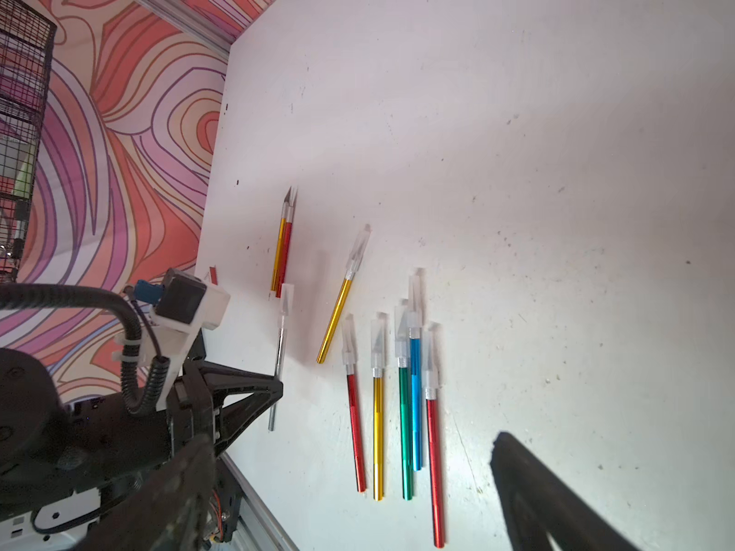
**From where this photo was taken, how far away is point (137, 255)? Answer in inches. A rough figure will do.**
25 in

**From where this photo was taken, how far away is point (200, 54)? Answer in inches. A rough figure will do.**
27 in

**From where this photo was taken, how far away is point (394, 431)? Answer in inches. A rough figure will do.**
11 in

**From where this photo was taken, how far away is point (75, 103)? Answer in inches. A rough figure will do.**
21 in

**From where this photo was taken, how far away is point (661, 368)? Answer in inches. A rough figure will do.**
6 in

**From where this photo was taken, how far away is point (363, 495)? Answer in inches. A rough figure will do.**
11 in

